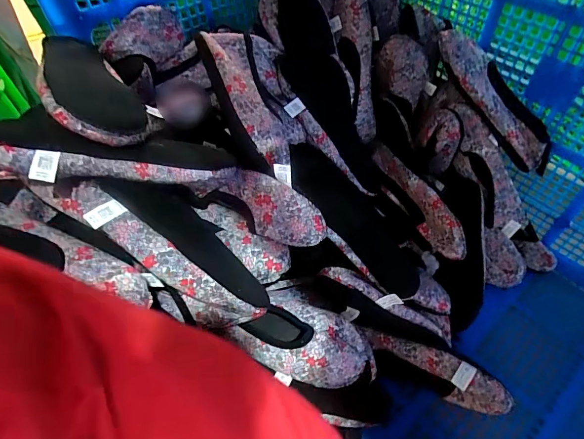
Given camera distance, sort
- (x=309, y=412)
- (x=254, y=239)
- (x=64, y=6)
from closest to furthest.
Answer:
(x=309, y=412) < (x=254, y=239) < (x=64, y=6)

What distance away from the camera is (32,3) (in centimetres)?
91.4

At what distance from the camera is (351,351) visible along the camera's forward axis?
426 mm

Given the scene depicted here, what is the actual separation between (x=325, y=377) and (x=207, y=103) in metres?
0.46

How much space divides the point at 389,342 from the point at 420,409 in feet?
0.39

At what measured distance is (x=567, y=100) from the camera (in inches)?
21.35

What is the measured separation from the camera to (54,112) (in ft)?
1.26

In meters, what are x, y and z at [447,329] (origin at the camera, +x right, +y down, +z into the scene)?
(0.249, 0.175, 0.562)

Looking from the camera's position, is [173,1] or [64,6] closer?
[64,6]

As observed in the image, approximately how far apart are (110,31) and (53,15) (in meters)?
0.07

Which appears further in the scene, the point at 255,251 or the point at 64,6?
the point at 64,6

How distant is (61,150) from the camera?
39.0 centimetres

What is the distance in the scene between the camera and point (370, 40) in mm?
598

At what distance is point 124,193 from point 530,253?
27.27 inches

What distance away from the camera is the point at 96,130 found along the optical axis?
1.244ft

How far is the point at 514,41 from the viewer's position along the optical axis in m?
0.56

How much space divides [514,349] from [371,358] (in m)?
0.29

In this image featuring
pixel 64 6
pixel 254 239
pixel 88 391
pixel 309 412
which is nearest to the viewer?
pixel 88 391

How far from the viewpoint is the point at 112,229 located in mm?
387

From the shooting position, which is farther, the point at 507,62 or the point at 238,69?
the point at 507,62

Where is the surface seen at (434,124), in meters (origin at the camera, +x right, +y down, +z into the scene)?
(0.241, -0.159, 0.610)

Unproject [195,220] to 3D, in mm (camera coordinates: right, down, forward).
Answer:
(-123, 2, 479)

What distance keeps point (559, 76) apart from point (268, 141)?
17.77 inches
